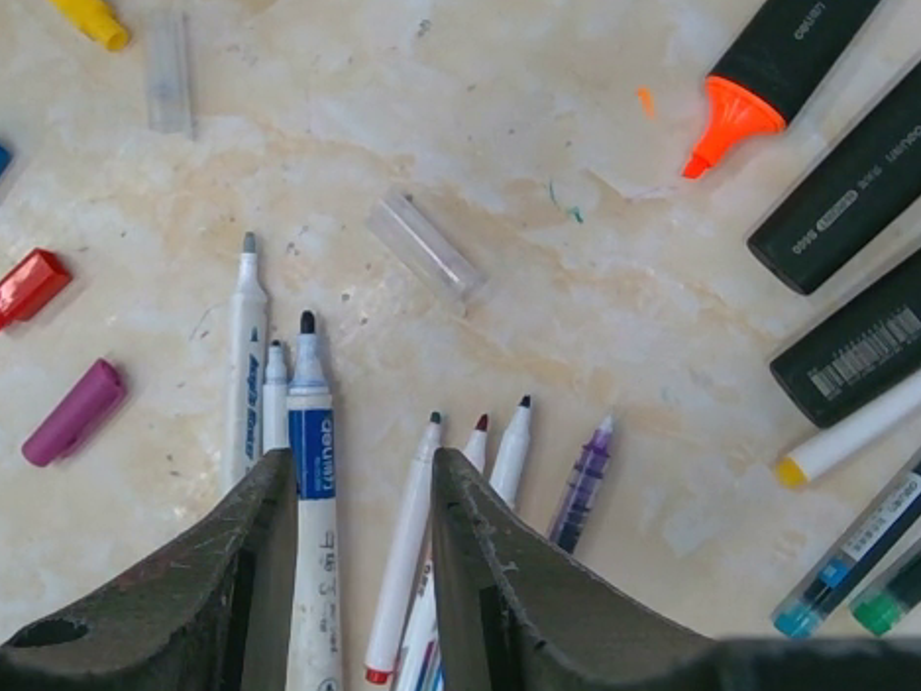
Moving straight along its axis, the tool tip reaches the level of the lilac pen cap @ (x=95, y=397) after 90 millimetres.
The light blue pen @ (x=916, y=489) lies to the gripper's right.
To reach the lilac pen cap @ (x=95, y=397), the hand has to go left.
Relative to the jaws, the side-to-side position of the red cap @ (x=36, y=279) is 114 millimetres to the left.
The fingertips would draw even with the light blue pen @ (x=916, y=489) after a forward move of 44 millimetres.
